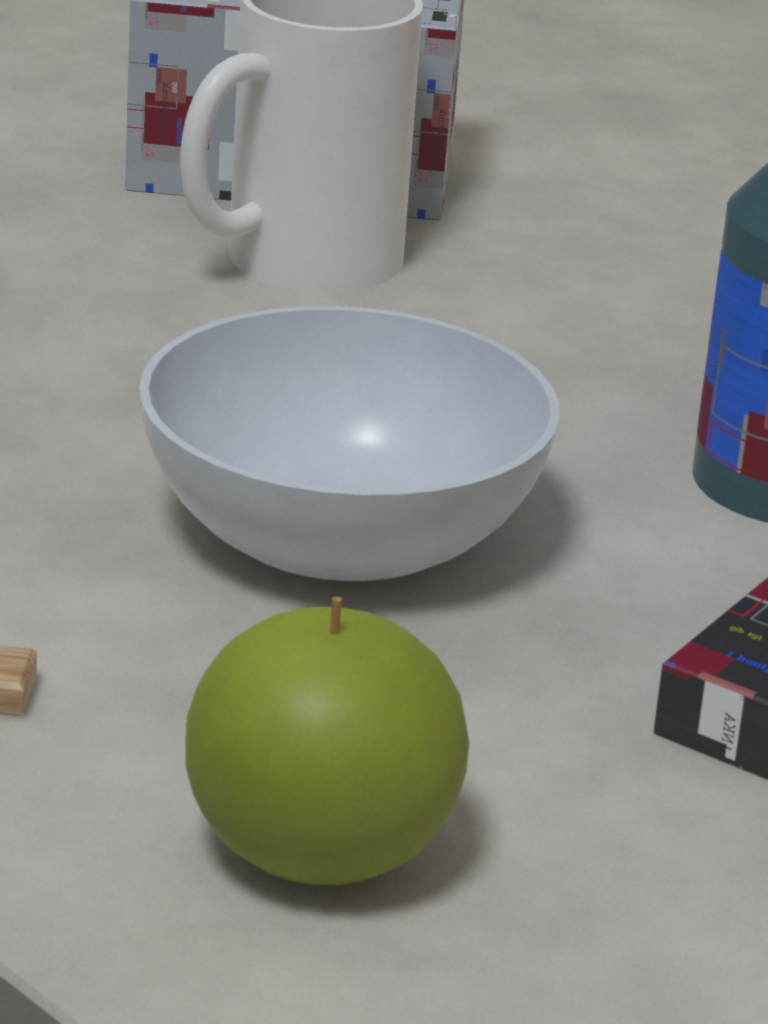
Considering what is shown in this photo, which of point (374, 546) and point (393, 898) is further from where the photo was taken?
point (374, 546)

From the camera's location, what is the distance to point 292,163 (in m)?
1.115

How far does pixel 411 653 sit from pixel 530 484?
15.9 centimetres

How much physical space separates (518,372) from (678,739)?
16.0 centimetres

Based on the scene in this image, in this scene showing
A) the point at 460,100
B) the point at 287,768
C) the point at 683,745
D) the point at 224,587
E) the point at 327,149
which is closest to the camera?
the point at 287,768

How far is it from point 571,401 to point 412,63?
5.86 inches

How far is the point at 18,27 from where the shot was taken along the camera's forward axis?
1.377 m

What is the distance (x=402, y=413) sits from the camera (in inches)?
39.55

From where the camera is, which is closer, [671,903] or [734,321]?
[671,903]

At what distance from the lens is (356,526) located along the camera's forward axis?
2.936ft

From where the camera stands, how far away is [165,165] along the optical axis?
1206mm

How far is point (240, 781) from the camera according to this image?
0.765 metres

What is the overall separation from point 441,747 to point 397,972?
0.059 metres

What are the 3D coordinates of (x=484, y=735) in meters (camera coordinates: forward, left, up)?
(0.870, -0.030, -0.066)

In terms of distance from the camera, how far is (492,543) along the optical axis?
973 millimetres

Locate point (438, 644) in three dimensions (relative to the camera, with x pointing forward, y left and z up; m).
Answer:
(0.914, -0.017, -0.041)

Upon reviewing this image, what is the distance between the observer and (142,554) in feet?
3.119

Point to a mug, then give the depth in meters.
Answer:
(313, 141), 1.109 meters
